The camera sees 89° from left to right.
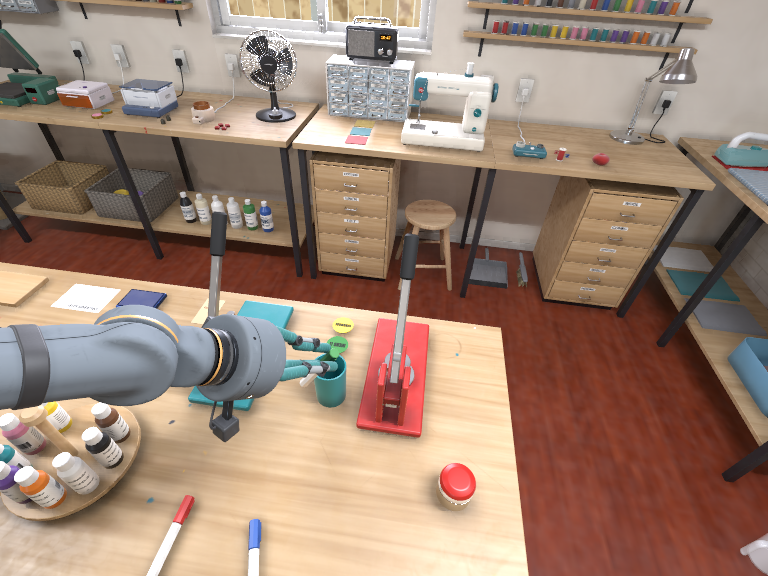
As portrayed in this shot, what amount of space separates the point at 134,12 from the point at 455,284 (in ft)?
7.716

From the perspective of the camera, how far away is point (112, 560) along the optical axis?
0.610 m

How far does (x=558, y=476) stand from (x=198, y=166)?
277.7 cm

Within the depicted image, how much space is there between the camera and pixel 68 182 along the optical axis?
8.921 ft

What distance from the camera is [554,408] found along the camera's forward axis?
1831 mm

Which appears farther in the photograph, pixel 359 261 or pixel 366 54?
pixel 359 261

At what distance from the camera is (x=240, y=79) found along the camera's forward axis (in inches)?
90.27

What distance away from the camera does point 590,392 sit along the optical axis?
6.252 ft

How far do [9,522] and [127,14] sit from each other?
253.5cm

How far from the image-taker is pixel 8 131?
107.68 inches

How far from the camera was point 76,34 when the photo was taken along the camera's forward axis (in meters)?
2.257

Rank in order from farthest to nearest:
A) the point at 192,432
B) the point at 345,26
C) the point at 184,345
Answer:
the point at 345,26, the point at 192,432, the point at 184,345

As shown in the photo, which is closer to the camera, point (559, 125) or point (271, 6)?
point (559, 125)

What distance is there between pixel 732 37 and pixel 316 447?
2562 mm

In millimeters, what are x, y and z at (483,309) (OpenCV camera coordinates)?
(582, 126, 2306)

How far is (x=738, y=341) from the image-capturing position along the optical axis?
6.232 ft

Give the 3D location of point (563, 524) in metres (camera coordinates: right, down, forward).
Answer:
(0.667, 0.878, 1.463)

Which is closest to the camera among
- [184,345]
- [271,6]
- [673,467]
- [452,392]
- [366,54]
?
[184,345]

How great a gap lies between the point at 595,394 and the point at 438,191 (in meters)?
1.488

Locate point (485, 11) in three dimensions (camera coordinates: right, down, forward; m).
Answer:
(0.496, -1.350, 1.924)

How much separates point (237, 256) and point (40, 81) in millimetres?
1317

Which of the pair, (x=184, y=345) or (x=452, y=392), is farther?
(x=452, y=392)

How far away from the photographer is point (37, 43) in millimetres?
2320
